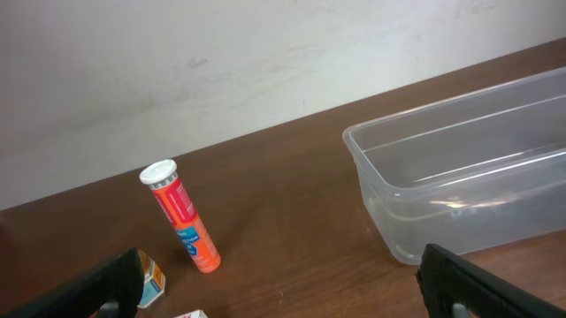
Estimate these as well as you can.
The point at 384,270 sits 27.3 centimeters from the camera.
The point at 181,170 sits 56.8 centimeters from the camera.
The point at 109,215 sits 48.6 centimeters from the camera.
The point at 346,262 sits 29.1 centimeters from the camera.
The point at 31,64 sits 51.0 centimeters from the camera.
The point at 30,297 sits 36.4 centimeters from the camera.
